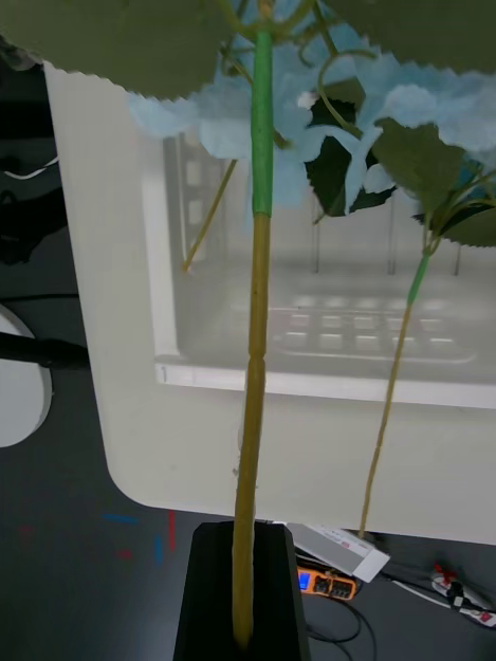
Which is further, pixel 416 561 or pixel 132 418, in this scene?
pixel 416 561

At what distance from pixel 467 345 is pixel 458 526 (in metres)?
0.220

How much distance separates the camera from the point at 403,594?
1.230 metres

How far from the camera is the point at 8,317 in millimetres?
1227

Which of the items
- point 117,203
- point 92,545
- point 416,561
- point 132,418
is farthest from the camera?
point 92,545

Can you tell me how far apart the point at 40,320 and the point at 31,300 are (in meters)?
0.064

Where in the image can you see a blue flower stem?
[254,391]

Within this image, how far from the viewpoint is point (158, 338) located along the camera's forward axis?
27.0 centimetres

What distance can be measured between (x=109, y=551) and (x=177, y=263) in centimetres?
159.8

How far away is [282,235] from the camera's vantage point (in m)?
0.336

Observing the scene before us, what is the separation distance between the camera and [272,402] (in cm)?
39.7

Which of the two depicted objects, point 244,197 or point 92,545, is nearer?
point 244,197

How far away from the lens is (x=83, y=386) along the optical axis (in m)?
1.316

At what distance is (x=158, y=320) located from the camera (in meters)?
0.266

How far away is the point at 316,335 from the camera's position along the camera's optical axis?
0.303m

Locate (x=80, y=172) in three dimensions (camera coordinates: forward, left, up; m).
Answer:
(0.362, 0.147, 0.139)

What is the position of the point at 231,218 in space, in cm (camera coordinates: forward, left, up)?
(33.8, 1.4, 9.2)

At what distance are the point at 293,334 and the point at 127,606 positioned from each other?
175.1cm
